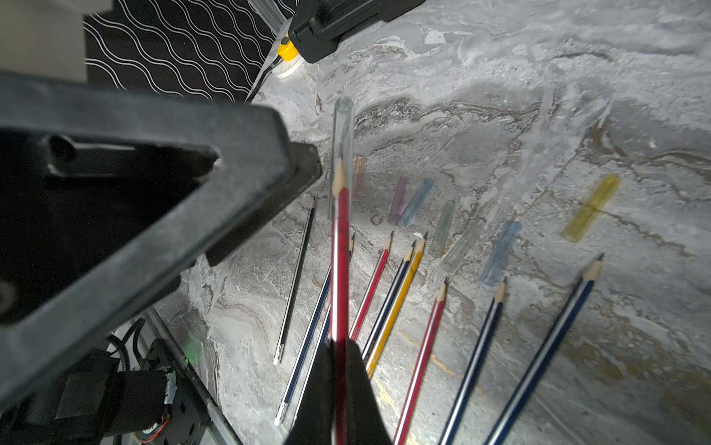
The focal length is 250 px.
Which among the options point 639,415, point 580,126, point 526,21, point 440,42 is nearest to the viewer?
point 639,415

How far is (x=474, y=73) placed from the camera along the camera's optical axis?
10.42 inches

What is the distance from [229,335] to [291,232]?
0.152 metres

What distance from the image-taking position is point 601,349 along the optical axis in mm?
143

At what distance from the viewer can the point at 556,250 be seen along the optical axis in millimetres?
171

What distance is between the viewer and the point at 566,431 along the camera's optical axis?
139mm

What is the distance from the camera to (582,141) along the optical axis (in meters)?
0.186

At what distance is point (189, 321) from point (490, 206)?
1.453 feet

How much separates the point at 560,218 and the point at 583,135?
0.065 meters

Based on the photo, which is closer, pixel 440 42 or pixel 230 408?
pixel 230 408

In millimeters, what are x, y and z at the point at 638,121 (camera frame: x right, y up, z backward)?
(205, 62, -172)

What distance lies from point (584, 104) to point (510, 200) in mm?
90

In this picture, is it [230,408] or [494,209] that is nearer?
[494,209]

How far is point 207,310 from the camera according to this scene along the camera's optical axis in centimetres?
38.0

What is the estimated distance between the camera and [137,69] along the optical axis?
20.67 inches

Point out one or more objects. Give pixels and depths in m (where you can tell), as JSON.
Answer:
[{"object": "red pencil", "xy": [341, 269], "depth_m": 0.091}, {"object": "clear protective cover", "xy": [342, 127]}]

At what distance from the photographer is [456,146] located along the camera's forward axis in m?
0.244

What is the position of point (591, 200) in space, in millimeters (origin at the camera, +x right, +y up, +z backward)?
(170, 11, -170)
